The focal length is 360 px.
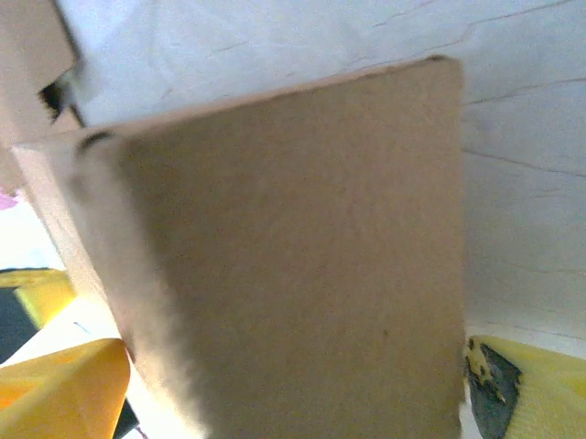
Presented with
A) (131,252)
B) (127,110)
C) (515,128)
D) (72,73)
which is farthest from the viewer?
(72,73)

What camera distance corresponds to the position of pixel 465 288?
0.108 meters

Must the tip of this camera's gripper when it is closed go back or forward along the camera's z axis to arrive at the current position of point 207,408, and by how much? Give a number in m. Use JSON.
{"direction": "back", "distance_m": 0.029}

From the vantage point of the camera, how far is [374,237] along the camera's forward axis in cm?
7.1

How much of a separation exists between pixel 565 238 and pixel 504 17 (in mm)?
53

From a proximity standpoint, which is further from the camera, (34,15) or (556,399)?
(34,15)

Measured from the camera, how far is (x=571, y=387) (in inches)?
2.67

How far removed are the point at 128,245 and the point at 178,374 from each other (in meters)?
0.025

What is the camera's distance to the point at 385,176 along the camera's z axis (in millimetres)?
69

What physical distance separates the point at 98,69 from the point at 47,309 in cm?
17.7

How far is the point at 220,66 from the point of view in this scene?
0.144 metres

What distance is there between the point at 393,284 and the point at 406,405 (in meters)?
0.035

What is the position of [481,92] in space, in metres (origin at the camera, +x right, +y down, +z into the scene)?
(0.046, -0.031, 0.086)

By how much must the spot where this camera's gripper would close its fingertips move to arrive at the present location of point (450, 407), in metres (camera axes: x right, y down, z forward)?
(0.042, 0.016, 0.004)

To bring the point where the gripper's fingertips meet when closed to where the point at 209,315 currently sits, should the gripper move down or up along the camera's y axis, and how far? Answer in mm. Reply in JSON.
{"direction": "up", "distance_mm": 19}

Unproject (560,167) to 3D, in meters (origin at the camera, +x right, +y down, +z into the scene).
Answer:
(0.062, -0.012, 0.081)

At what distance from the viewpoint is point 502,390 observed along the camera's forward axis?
0.255 ft

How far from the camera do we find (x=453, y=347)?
3.60 inches

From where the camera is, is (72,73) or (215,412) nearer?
(215,412)

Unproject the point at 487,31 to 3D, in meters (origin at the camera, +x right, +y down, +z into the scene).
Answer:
(0.045, -0.043, 0.080)

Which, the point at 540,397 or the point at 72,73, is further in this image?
the point at 72,73

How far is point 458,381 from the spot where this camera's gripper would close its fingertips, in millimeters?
45

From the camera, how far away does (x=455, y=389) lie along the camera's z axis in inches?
3.80

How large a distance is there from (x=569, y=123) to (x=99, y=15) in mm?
219

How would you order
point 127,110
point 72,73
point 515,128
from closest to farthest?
point 515,128 < point 127,110 < point 72,73

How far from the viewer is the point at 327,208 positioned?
65mm

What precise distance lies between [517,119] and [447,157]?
0.023 m
